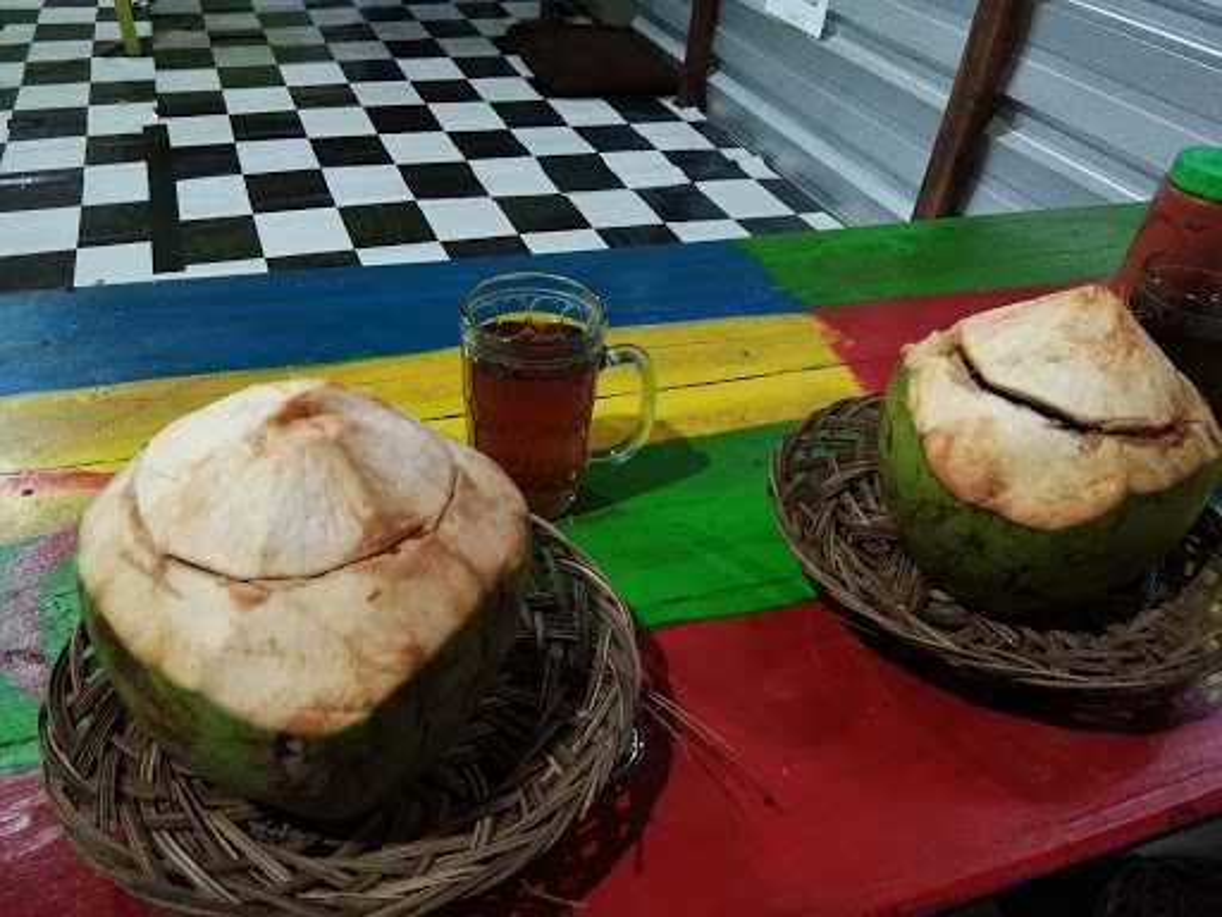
<question>Which would the camera see as farther away: the green coconut @ (304,591) or the clear glass mug @ (542,383)?</question>
<answer>clear glass mug</answer>
<question>I'd like to know the width of the glass handle. [centimeters] Just the number.</question>
<answer>3.4</answer>
<question>I'm wondering whether the clear glass mug @ (542,383) is less wide than 28 centimeters. True or false?</question>
<answer>true</answer>
